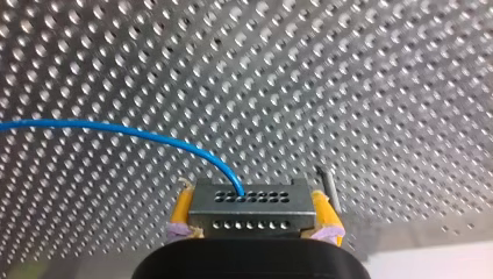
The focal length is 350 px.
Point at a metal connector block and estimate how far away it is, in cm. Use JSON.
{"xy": [272, 212], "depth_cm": 11.1}
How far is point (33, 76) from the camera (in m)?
0.303
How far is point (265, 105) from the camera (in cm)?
31.7
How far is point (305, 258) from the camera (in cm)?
7.8
